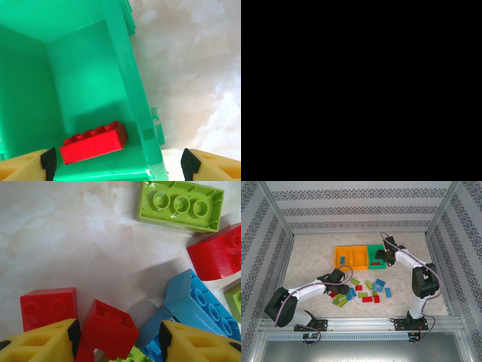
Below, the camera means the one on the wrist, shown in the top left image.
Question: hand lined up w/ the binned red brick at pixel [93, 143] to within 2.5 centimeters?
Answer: no

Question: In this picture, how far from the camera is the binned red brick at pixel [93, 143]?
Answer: About 14.8 centimeters from the camera.

